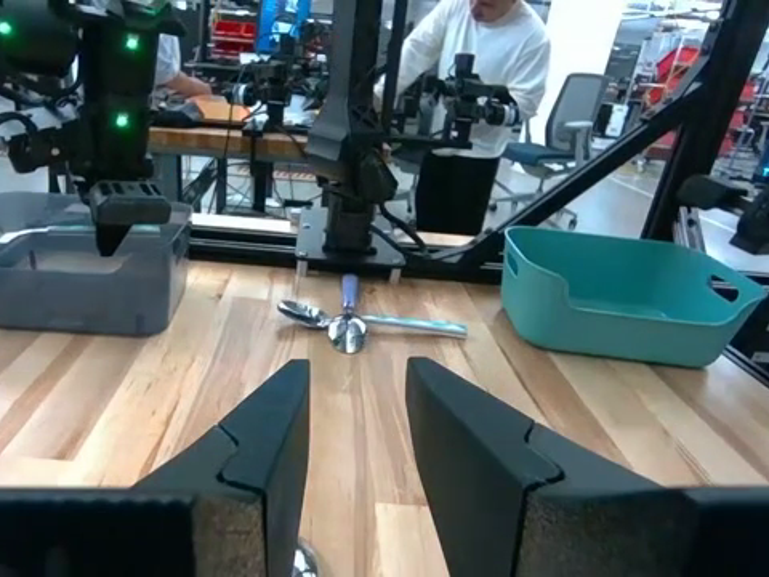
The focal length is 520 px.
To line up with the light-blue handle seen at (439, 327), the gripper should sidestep right.
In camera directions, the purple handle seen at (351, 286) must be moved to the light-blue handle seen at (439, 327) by 3.1 inches to the right, 1.6 inches down and 2.7 inches back.
